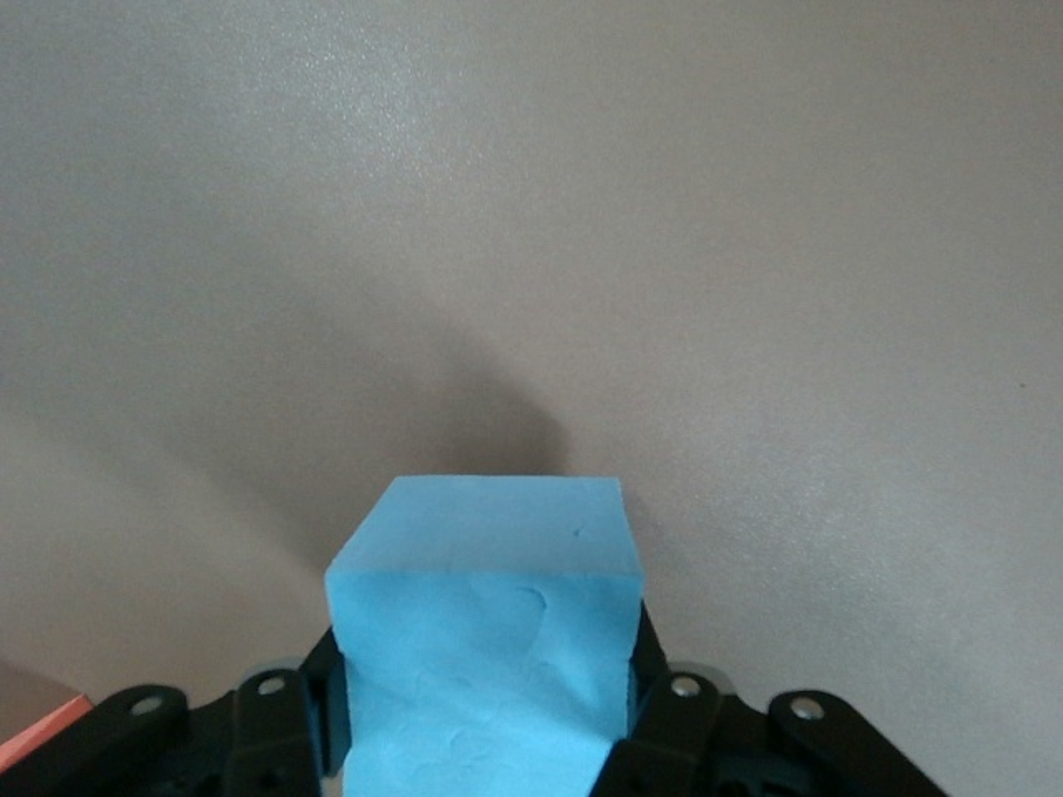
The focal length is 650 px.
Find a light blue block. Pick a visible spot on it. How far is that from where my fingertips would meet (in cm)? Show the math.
Where the fingertips would meet: at (496, 648), depth ≈ 16.4 cm
Light blue block: at (485, 593), depth ≈ 12.2 cm
Forward = object depth - fingertip depth = 12.2 - 16.4 = -4.2 cm
Right of the fingertips ≈ 0.1 cm
Down from the fingertips ≈ -2.7 cm
Straight-line distance = √(forward² + right² + down²) = √((-4.2)² + 0.1² + (-2.7)²) = 5.0 cm
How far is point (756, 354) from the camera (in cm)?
20.0
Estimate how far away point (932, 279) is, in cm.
19.7
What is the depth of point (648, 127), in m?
0.189
